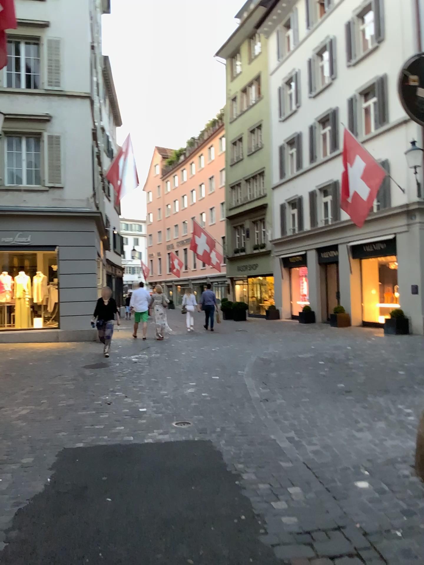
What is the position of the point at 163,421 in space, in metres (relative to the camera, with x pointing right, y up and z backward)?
(-0.49, -1.49, -4.81)

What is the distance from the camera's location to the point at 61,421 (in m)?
4.77

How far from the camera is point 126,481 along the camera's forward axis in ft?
10.8

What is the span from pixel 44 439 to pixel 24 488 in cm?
106

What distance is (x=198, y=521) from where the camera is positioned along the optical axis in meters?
2.74

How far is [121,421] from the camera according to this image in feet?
15.8

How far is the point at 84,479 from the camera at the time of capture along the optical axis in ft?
11.0

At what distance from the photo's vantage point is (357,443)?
3926mm

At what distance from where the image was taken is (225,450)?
396 centimetres

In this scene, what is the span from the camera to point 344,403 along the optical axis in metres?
4.96

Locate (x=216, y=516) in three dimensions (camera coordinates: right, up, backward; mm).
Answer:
(32, -1427, -2787)

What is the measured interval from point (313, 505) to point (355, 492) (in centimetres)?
35

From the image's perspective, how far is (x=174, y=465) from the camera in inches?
141

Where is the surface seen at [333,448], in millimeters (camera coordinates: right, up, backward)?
(1014, -1423, -3887)
